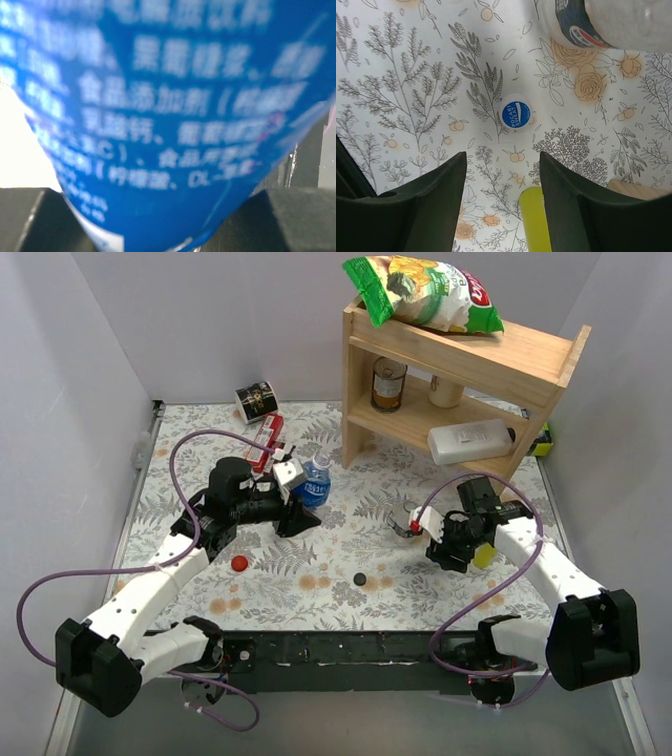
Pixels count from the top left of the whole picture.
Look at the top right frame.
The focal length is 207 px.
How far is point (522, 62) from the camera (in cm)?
17.7
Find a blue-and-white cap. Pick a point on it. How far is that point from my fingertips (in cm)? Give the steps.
Where the fingertips would meet: pixel (502, 154), depth: about 14.9 cm
Blue-and-white cap: pixel (515, 113), depth: about 17.9 cm
Forward = object depth - fingertip depth = 17.9 - 14.9 = 3.0 cm
Right of the fingertips: about 1.1 cm
Down from the fingertips: about -3.2 cm
Distance = sqrt(forward^2 + right^2 + down^2) = sqrt(3.0^2 + 1.1^2 + (-3.2)^2) = 4.5 cm
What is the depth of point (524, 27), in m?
0.166
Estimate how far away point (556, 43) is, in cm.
17.3
